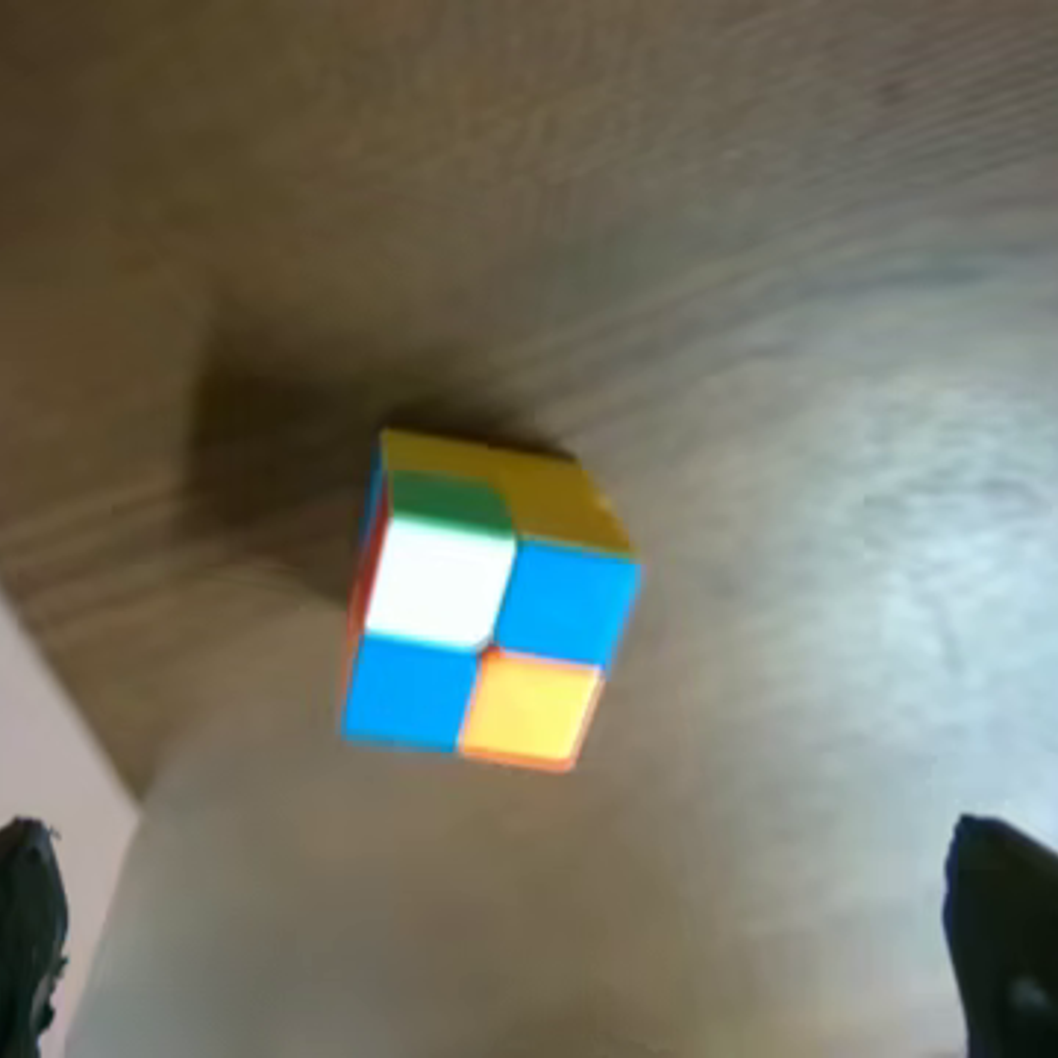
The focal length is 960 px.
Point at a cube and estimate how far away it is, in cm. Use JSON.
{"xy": [498, 571], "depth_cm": 18.0}
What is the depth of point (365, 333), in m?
0.209
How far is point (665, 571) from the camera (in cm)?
24.1
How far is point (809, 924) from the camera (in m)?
0.302
